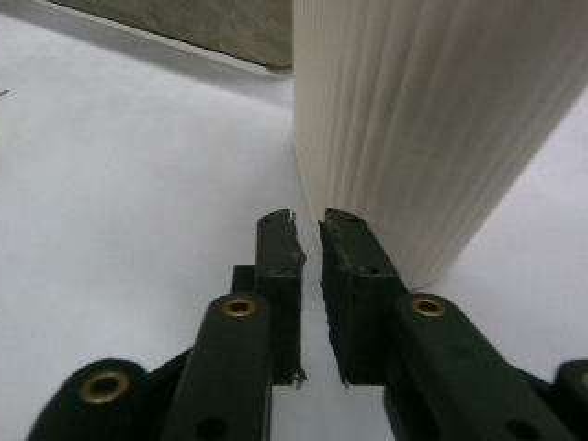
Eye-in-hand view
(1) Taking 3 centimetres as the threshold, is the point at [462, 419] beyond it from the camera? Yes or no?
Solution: Yes.
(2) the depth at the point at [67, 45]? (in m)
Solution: ~0.227 metres.
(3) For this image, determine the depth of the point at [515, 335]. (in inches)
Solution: ~5.4 inches.
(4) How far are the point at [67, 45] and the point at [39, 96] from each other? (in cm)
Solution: ~4.5 centimetres.
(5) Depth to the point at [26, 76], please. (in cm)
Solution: ~21.2 centimetres.
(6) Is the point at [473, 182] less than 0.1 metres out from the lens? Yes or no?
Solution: Yes.
